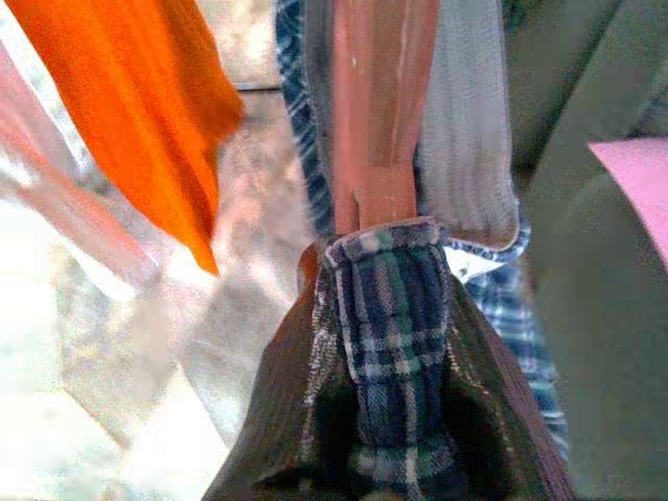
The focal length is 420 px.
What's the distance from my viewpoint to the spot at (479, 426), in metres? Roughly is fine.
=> 0.06 metres
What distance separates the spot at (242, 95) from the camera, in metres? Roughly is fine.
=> 1.02 metres
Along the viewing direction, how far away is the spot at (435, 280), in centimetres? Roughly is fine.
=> 6 centimetres
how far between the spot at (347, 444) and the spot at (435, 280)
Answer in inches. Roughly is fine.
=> 1 inch
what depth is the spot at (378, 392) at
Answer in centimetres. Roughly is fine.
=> 6 centimetres
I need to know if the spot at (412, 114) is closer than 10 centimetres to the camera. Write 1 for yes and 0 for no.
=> 1
